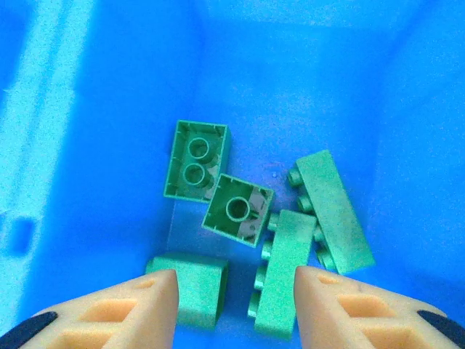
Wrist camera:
If you cropped inward from the right edge of this photo, which would be cut off first, the green brick at 344,251 or the green lego at 200,143?
the green brick
A crop window is centered on the green lego at 200,143. To re-center it on the green brick at 344,251, which way should it slide, right or left?
right
